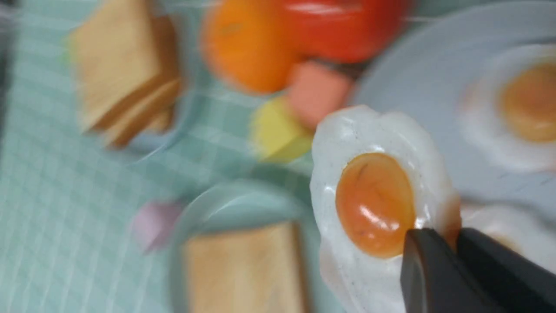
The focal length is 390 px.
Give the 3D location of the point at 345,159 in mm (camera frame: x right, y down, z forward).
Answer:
(22, -2, 145)

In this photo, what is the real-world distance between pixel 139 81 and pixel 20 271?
440mm

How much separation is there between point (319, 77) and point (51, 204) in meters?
0.469

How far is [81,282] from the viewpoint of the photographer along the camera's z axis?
49.4cm

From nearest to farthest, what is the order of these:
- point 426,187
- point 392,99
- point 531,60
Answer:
point 426,187
point 531,60
point 392,99

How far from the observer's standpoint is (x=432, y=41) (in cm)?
23.3

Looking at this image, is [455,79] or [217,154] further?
[217,154]

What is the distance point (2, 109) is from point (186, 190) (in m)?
0.496

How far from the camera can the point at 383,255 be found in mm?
132

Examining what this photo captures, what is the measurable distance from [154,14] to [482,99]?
11.43 inches

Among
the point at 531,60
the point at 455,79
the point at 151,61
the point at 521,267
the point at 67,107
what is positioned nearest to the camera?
the point at 521,267

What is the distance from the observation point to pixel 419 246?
0.099m

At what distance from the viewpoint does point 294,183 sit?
1.007ft

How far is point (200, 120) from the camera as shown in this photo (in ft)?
1.225

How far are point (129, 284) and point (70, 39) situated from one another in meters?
0.266

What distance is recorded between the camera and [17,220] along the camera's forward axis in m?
0.613

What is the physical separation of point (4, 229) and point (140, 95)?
1.533 feet

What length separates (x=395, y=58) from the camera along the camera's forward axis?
0.242m

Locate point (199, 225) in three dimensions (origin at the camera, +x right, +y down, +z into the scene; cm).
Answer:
(-8.0, 5.6, 36.1)

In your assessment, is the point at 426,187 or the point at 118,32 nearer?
the point at 426,187

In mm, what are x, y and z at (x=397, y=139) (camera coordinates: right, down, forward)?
(36, -8, 128)

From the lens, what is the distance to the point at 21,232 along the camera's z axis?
0.603 m

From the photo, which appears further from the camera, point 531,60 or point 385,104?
point 385,104
